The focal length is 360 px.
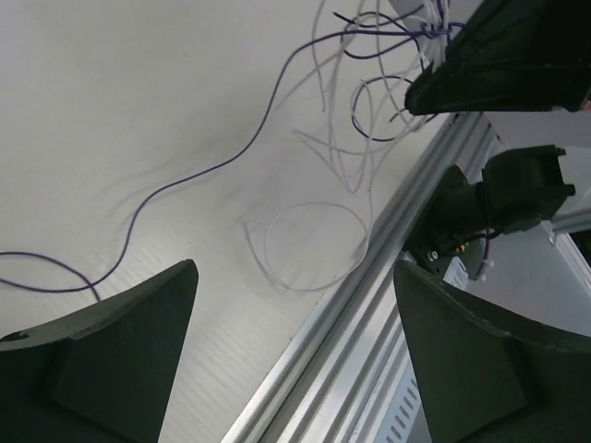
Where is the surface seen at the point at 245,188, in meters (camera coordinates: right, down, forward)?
(-0.038, -0.041, 0.337)

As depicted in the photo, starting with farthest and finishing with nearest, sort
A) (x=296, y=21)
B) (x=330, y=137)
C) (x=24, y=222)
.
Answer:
(x=296, y=21) → (x=330, y=137) → (x=24, y=222)

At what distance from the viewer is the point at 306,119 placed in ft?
1.332

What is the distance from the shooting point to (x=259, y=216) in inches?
13.28

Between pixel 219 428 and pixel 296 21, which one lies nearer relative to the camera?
pixel 219 428

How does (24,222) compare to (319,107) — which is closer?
(24,222)

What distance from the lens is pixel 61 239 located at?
0.247m

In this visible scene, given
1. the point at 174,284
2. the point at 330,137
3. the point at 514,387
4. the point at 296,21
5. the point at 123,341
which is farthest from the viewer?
the point at 296,21

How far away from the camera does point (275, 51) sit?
0.411 meters

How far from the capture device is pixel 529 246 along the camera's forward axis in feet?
2.087

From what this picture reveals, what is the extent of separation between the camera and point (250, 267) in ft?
1.043

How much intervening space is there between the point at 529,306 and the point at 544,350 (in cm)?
64.1

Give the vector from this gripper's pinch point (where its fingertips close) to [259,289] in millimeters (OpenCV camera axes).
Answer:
(-22, 33, 167)

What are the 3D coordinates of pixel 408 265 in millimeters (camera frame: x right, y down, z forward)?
(46, 12, 133)

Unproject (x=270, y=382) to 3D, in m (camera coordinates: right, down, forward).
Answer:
(-0.013, 0.126, 0.300)

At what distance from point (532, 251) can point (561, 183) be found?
1.111ft

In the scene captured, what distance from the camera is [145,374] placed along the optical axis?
101 millimetres

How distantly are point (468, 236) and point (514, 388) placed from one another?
1.461 feet

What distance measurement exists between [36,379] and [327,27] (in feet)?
1.731

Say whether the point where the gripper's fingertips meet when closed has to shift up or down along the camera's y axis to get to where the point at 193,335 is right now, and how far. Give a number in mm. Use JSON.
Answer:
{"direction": "down", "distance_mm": 62}

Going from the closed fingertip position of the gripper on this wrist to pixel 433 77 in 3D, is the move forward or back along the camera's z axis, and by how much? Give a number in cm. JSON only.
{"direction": "forward", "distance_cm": 4.1}

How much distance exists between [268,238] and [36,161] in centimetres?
18.7

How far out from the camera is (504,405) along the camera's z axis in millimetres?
68

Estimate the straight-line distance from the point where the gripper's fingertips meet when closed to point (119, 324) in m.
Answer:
0.073

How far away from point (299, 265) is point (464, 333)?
0.264 meters

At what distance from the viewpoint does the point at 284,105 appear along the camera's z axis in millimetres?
395
